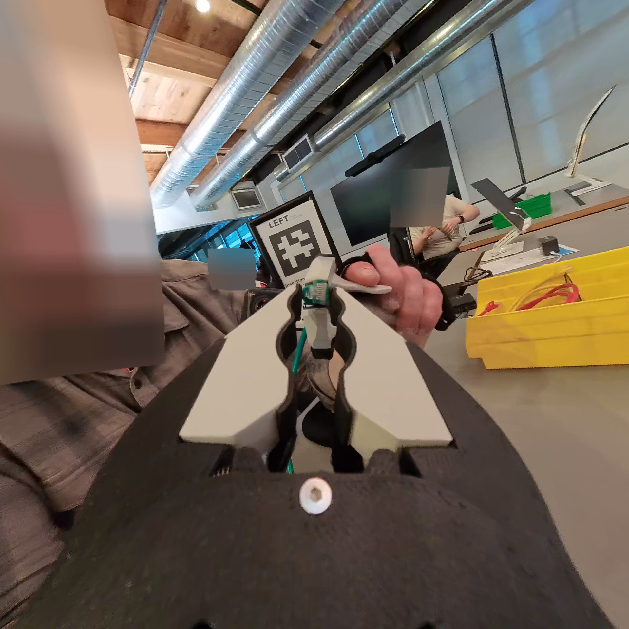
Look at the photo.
Q1. point (578, 468) further from lens than point (547, 174)
Write 1 for yes and 0 for no.
A1. 0

Q2. Which of the two, point (368, 133) or point (482, 118), is further from the camera? Tell me briefly.
A2. It's point (368, 133).

Q3. Can you measure point (547, 174) to point (432, 611)? Tell me briefly.
A3. About 5.33 m apart.

Q4. Hey, which is nearer the camera, point (554, 32) or point (273, 409)? Tell me briefly.
A4. The nearer one is point (273, 409).

Q5. If you stretched a string from point (368, 133) straight to point (273, 409), how long would it be? Tell me briefly.
A5. I'd say 5.80 m.

